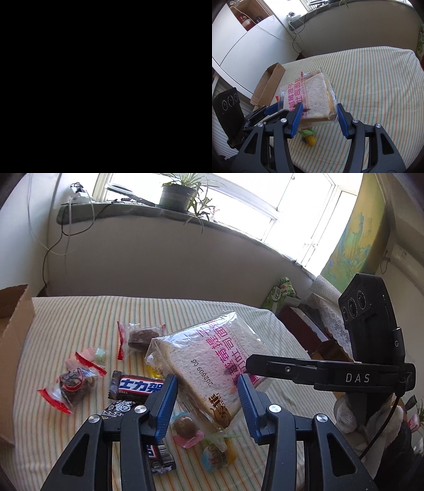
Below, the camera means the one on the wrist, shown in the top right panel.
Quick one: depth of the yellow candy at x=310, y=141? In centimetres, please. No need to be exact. Around 15 centimetres.
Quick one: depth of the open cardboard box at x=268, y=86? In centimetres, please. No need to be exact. Around 34 centimetres.
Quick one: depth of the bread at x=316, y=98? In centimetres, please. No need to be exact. Around 12 centimetres.
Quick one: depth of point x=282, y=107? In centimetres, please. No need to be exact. Around 14 centimetres.
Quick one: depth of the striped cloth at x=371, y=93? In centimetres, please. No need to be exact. Around 16 centimetres.
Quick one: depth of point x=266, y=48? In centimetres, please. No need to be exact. Around 50 centimetres.
